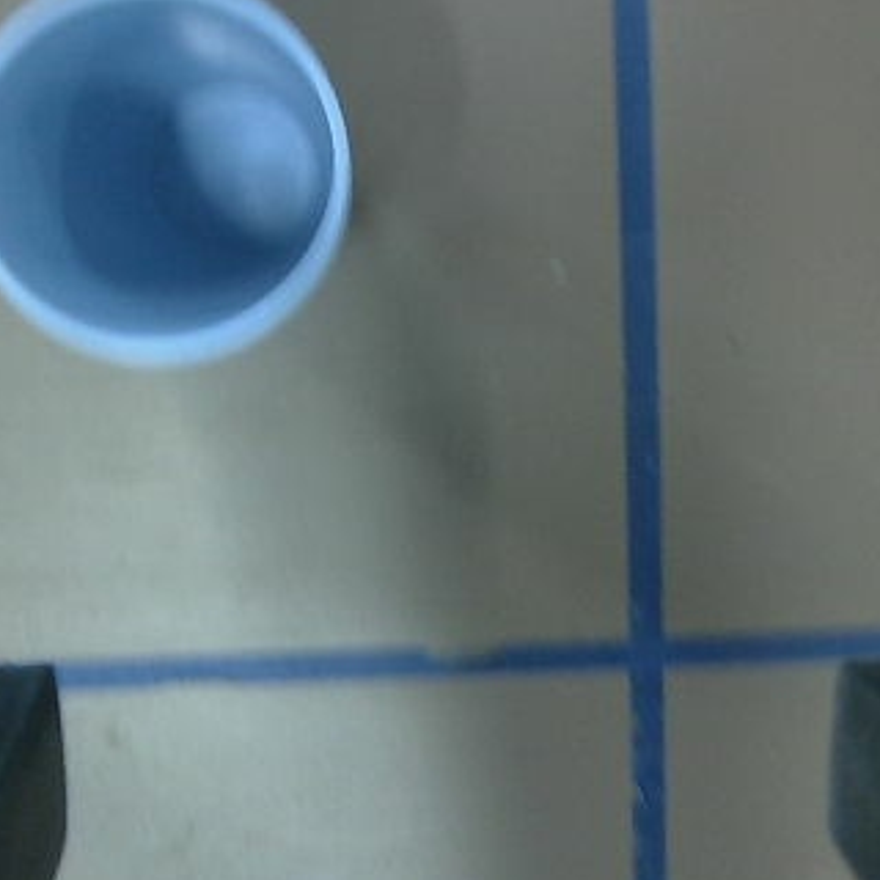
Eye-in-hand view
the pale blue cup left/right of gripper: left
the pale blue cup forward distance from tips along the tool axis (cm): 21.0
